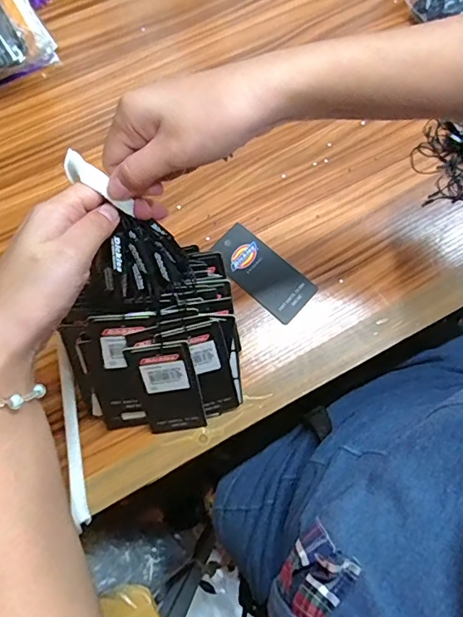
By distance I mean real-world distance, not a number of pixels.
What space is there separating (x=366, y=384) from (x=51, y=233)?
377 millimetres

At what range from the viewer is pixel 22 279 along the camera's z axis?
24.9cm

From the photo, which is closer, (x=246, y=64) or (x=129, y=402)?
(x=246, y=64)

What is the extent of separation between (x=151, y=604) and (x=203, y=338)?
22.3cm

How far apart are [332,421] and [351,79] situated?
13.23 inches

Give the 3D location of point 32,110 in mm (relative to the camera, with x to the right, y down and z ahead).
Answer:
(-227, -228, 532)

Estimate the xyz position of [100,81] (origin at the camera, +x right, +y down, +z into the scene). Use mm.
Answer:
(-154, -268, 539)

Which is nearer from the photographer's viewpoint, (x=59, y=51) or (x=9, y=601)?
(x=9, y=601)

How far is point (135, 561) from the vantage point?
0.58 metres

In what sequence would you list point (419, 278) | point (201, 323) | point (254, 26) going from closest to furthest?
point (201, 323), point (419, 278), point (254, 26)

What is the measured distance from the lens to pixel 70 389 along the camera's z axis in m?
0.41

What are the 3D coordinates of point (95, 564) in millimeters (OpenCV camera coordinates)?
(-147, 278, 542)

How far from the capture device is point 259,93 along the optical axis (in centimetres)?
23.7

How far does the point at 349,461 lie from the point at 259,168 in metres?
0.30

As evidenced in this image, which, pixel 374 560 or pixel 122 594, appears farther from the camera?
pixel 122 594

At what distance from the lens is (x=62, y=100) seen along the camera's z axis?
537 mm

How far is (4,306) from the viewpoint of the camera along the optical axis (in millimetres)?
246

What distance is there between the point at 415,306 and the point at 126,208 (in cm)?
29.3

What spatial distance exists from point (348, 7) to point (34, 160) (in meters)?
0.42

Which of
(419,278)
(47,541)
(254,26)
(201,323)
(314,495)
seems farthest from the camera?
(254,26)

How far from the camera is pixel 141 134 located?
26.3 centimetres

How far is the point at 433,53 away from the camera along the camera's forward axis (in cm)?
23.5

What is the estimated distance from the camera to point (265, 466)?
1.676 ft
